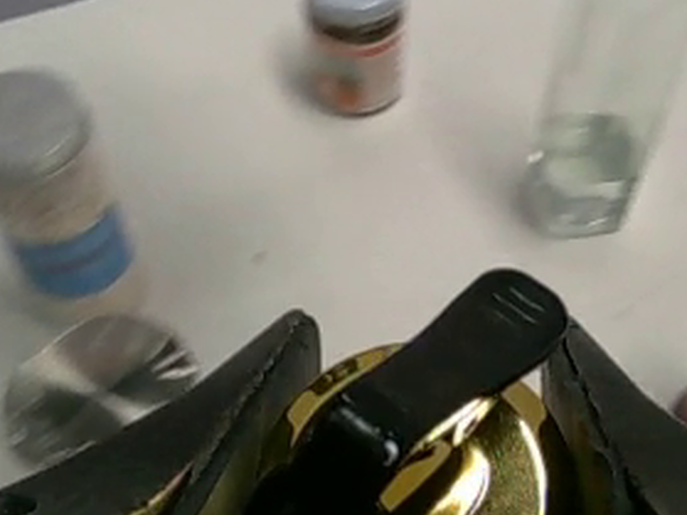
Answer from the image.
Seen from the camera, pixel [109, 503] lies at a depth of 0.080 meters.
The depth of pixel [560, 284] is 0.558 meters.
Pixel [434, 200] lies at roughly 0.593 meters from the camera.
The picture puts pixel [146, 89] at a depth of 0.649 meters.
